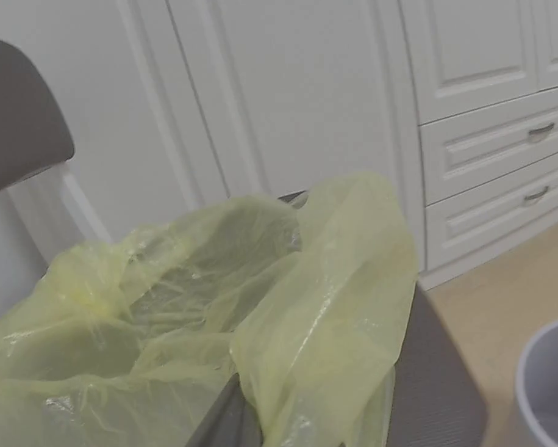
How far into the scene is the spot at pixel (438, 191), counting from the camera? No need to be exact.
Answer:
667 mm
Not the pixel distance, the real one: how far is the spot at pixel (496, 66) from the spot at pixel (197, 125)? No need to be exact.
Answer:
653 mm
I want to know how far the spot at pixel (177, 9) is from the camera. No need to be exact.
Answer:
422 mm
